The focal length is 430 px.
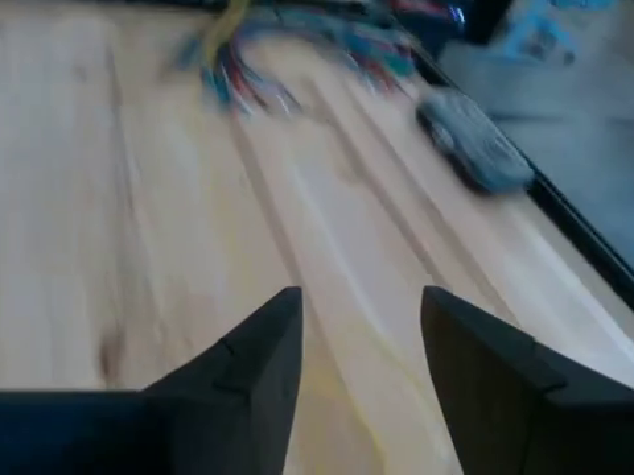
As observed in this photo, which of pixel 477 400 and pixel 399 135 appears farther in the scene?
pixel 399 135

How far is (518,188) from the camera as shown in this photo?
45.7cm

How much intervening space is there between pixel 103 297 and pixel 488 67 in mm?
3211

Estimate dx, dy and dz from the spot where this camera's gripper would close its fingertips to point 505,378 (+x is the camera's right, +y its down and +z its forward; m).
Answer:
(0.017, 0.004, -0.042)

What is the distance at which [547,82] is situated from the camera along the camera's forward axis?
3.076 m

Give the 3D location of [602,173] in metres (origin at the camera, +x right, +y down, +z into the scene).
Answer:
(1.638, -0.367, 2.402)

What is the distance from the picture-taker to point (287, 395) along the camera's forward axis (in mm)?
83

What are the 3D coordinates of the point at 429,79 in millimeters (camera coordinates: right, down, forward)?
(159, -222, 598)

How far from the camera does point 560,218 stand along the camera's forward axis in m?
0.457

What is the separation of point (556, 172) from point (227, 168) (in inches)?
92.25

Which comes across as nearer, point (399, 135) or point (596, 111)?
point (399, 135)

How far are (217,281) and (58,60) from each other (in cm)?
28.7

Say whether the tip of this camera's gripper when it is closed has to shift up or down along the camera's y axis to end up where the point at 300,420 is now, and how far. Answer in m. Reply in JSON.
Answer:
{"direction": "down", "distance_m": 0.089}

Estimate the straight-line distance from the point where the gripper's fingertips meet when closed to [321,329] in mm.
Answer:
193

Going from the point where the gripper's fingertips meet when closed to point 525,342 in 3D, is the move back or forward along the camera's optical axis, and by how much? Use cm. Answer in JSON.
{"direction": "back", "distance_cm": 3.5}

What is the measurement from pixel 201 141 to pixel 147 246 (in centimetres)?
12.8

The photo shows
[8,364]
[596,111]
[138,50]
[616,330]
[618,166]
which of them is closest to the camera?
[8,364]

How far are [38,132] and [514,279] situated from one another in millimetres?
422

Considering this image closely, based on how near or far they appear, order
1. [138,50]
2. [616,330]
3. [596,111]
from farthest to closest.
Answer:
1. [596,111]
2. [138,50]
3. [616,330]

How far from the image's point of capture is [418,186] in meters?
0.436

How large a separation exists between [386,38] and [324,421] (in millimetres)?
544

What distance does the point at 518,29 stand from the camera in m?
3.174

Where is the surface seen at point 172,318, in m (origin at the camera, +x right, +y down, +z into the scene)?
(-0.091, 0.051, 0.272)

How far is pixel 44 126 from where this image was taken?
348 mm

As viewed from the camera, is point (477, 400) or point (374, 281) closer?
point (477, 400)

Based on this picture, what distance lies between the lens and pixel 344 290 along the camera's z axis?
0.324 meters

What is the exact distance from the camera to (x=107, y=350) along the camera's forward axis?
0.248 meters
